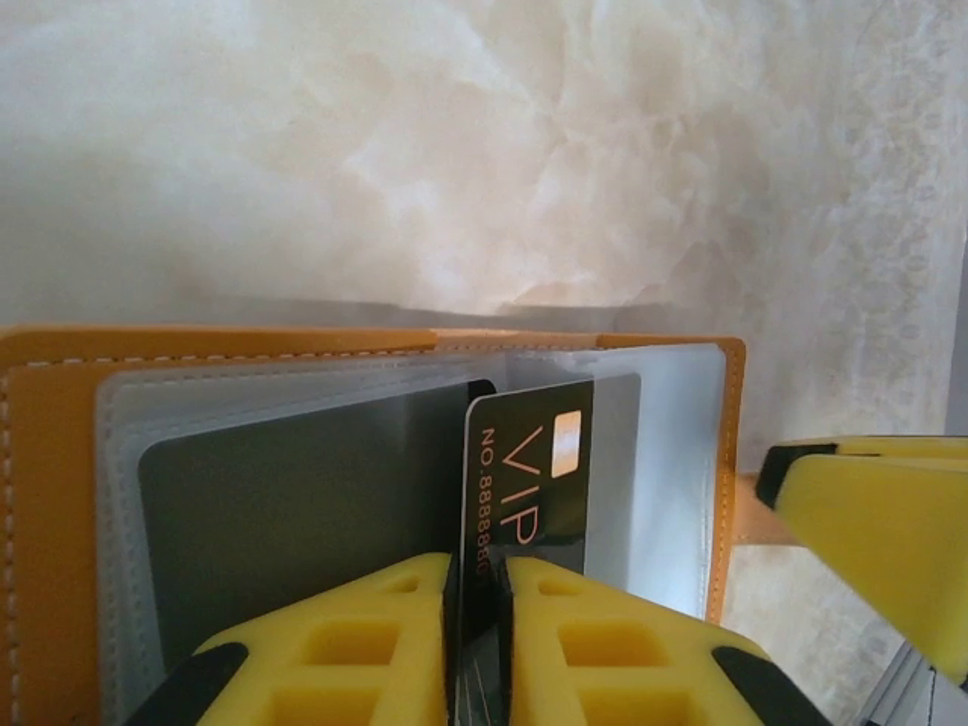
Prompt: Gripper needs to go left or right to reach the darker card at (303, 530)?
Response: left

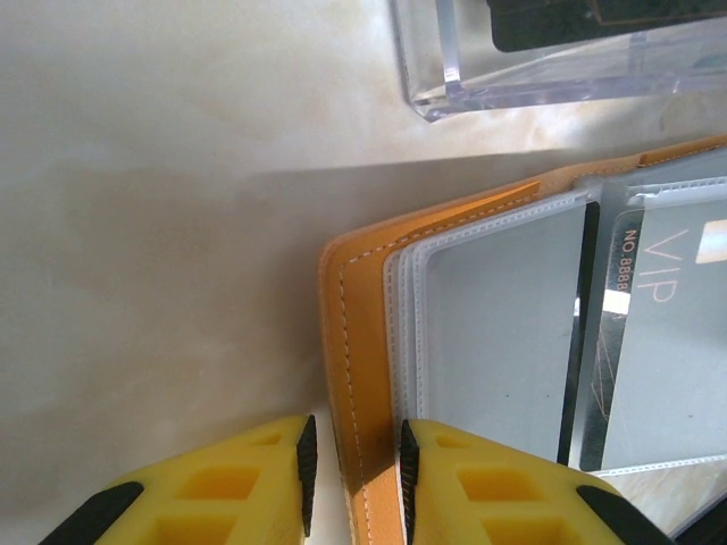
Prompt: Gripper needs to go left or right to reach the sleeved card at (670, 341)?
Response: right

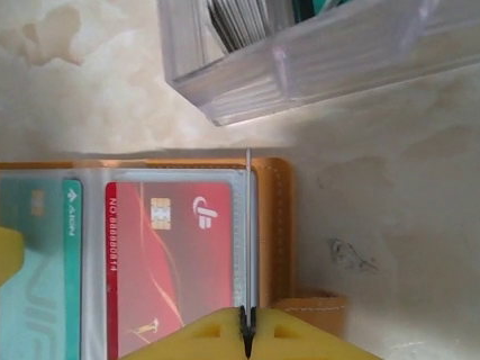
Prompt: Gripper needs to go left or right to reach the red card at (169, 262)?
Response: left

